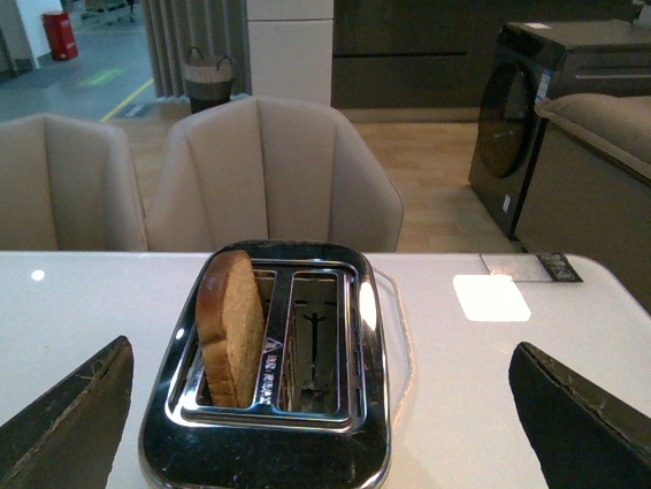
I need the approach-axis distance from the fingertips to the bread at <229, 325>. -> Around 15.6 cm
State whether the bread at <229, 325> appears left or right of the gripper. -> Left
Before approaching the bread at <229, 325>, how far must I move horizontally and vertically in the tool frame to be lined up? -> Left: 4.3 cm and down: 11.8 cm
